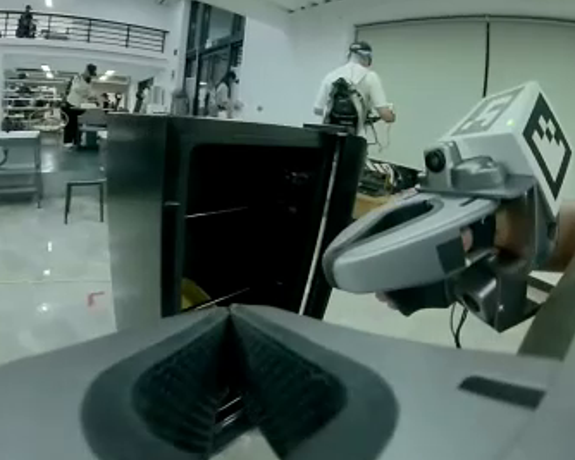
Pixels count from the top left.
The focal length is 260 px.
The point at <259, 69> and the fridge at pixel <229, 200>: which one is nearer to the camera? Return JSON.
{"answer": "fridge at pixel <229, 200>"}

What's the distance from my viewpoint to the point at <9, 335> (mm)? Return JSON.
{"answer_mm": 803}

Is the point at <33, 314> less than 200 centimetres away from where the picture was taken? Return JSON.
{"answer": true}

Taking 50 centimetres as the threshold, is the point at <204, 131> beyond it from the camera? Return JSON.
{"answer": false}

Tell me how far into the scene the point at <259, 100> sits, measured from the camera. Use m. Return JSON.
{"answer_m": 3.94}

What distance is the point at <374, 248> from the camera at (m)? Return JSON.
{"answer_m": 0.14}

